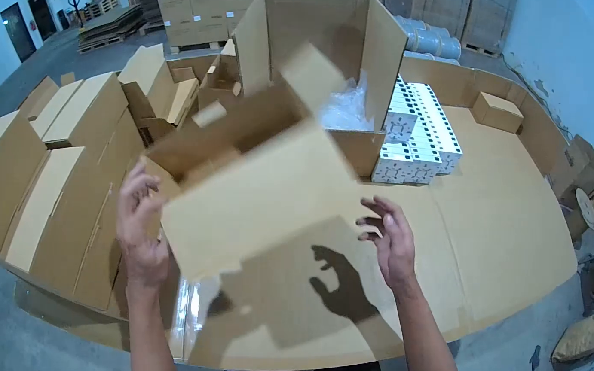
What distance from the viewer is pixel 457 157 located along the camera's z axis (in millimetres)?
616

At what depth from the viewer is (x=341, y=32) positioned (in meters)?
0.625

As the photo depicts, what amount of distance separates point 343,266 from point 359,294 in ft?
0.224

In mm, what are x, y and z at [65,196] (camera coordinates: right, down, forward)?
(-314, 18, 259)

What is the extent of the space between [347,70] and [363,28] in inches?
5.41

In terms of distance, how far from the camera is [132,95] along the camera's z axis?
50.0cm

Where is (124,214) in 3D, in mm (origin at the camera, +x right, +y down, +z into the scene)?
(-196, 35, 255)

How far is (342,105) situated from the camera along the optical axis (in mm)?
714

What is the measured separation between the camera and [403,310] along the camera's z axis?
0.377 m

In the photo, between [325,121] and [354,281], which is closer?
[354,281]

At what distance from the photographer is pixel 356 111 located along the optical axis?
0.679 metres

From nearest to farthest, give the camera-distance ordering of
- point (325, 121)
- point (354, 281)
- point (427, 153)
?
point (354, 281), point (427, 153), point (325, 121)

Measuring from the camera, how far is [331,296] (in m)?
0.477

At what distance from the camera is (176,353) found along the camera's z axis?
38.4 cm

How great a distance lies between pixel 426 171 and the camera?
61.5 centimetres

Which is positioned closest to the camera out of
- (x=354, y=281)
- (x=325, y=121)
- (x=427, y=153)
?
(x=354, y=281)

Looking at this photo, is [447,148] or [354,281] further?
[447,148]

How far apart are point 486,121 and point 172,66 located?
1.124 m

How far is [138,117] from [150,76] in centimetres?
11.2

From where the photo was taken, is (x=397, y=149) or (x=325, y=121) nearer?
(x=397, y=149)

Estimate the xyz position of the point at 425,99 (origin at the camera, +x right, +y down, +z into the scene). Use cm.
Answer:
(41.1, -26.1, 72.5)

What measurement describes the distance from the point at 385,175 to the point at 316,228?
8.64 inches

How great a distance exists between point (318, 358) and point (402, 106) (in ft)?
1.811
